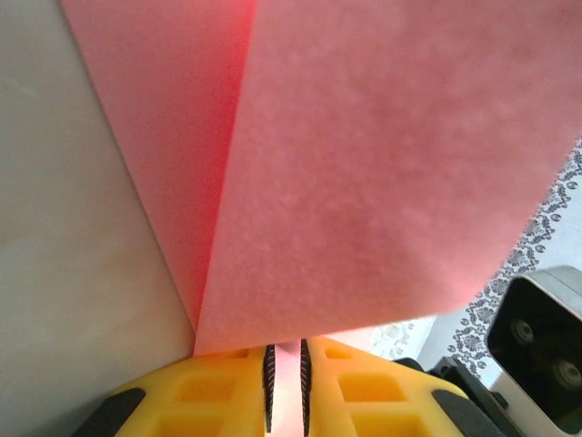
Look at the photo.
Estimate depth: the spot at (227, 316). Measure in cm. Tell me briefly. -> The estimated depth of the spot at (227, 316) from the camera is 7.3 cm.
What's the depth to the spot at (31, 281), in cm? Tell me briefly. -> From the viewpoint of this photo, the spot at (31, 281) is 4.5 cm away.
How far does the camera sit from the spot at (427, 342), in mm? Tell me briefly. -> The camera is separated from the spot at (427, 342) by 705 mm.
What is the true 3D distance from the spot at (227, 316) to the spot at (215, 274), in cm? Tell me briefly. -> The Euclidean distance from the spot at (227, 316) to the spot at (215, 274) measures 1.0 cm.
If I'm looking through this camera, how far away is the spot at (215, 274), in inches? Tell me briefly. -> The spot at (215, 274) is at a depth of 2.7 in.
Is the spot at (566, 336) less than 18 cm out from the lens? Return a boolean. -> true
